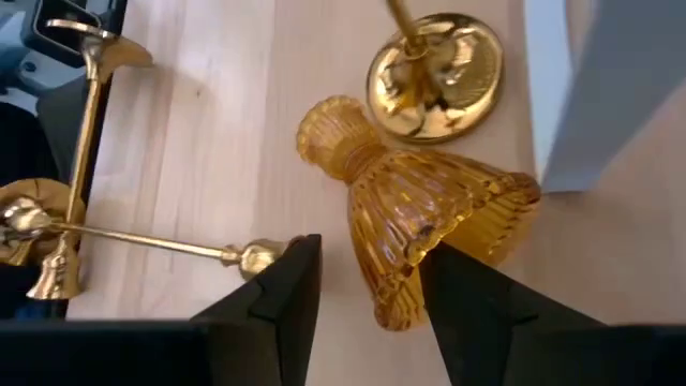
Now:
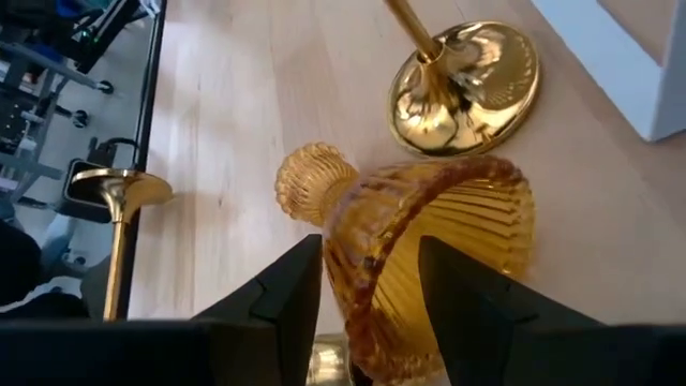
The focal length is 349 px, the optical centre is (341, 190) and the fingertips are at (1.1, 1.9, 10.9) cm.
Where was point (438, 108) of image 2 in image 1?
[415, 101]
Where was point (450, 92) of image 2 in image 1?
[430, 90]
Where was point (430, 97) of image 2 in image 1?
[409, 87]
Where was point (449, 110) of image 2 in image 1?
[426, 105]
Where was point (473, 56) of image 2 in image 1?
[449, 55]
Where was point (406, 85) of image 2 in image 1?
[390, 61]
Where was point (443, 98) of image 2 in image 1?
[424, 94]
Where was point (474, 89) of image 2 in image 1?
[447, 88]
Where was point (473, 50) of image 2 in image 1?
[450, 49]
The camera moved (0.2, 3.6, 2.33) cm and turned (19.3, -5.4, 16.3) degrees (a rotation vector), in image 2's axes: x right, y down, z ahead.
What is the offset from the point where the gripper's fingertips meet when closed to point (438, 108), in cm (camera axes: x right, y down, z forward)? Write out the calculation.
In image 1: (415, 101)
Lens distortion: small
Without the rotation = (415, 101) rotated by (-19.3, 5.4, -16.3) degrees = (435, 197)
Parallax in y = 197 - 108 = 89 px
Pixels from centre = 197 - 190 = 7 px
Depth = (focal length * move down - pixels from centre * move ahead) / parallax = (349 * 3.6 - 7 * 2.33) / 89 = (1256.4 - 16.31) / 89 = 1240.09 / 89 = 13.9 cm
Right of the camera = (x - centre x) * depth / focal length = (438 - 341) * 13.9 / 349 = 3.9 cm
Down from the camera = (y - centre y) * depth / focal length = (108 - 190) * 13.9 / 349 = -3.3 cm
From the fingertips = (right, down, depth) - fingertips = (3.9, -3.3, 13.9) - (1.1, 1.9, 10.9) = (2.8, -5.2, 3.0) cm
Would closing now pinch that exact spot? no
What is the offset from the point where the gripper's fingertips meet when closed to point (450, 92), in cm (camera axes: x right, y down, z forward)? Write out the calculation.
In image 1: (430, 90)
Lens distortion: small
Without the rotation = (430, 90) rotated by (-19.3, 5.4, -16.3) degrees = (446, 183)
Parallax in y = 183 - 92 = 91 px
Pixels from centre = 183 - 190 = -7 px
Depth = (focal length * move down - pixels from centre * move ahead) / parallax = (349 * 3.6 - (-7) * 2.33) / 91 = (1256.4 - (-16.31)) / 91 = 1272.71 / 91 = 14.0 cm
Right of the camera = (x - centre x) * depth / focal length = (450 - 341) * 14.0 / 349 = 4.4 cm
Down from the camera = (y - centre y) * depth / focal length = (92 - 190) * 14.0 / 349 = -3.9 cm
From the fingertips = (right, down, depth) - fingertips = (4.4, -3.9, 14.0) - (1.1, 1.9, 10.9) = (3.3, -5.8, 3.1) cm
Would closing now pinch that exact spot? no
